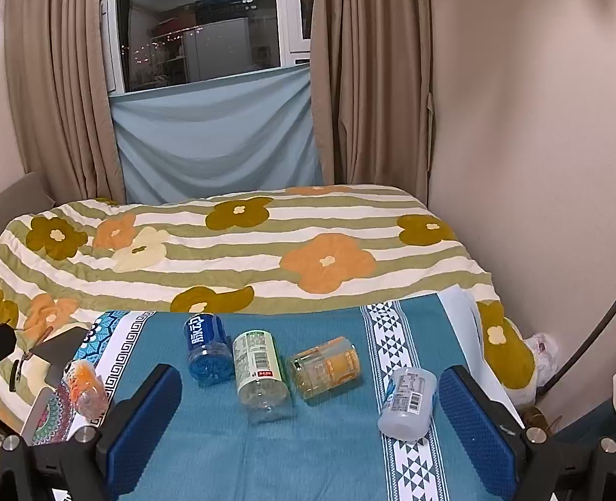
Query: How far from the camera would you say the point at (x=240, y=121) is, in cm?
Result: 147.6 centimeters
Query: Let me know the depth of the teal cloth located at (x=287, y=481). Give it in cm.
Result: 27.4 centimeters
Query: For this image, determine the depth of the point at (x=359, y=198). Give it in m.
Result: 1.273 meters
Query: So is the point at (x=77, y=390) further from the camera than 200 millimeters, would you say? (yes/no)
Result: yes
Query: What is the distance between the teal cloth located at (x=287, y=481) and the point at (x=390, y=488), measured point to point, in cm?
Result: 11.8 centimeters
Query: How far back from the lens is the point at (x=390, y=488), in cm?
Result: 25.7 centimeters
